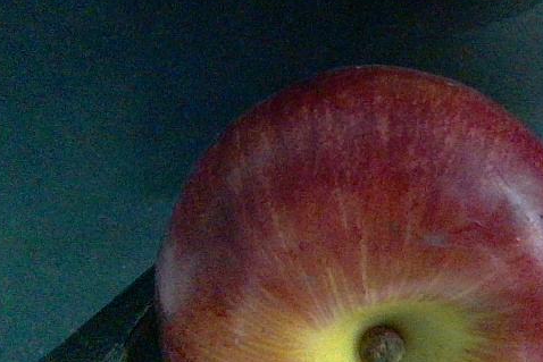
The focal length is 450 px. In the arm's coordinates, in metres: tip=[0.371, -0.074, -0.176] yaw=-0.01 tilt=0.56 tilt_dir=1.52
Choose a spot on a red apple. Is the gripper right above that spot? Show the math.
Red apple: at (386, 252)
Where the gripper would land: (370, 255)
Error right in the picture: about -0.002 m
Error up in the picture: about 0.008 m
Picture right, in the arm's axes = (cos(yaw), sin(yaw)) = (cos(-0.01), sin(-0.01)) = (1.000, -0.010)
Picture up, in the arm's axes = (-sin(yaw), cos(yaw)) = (0.010, 1.000)
Move = error right * picture right + error up * picture up = -0.002 * (1.000, -0.010) + 0.008 * (0.010, 1.000) = (-0.002, 0.008) m
Goal = tip + move = (0.371, -0.074) + (-0.002, 0.008) = (0.369, -0.066) m
Length of the move = sqrt((-0.002)^2 + 0.008^2) = 0.008 m
Lined up (within 0.02 m)? 0.008 < 0.02, so yes
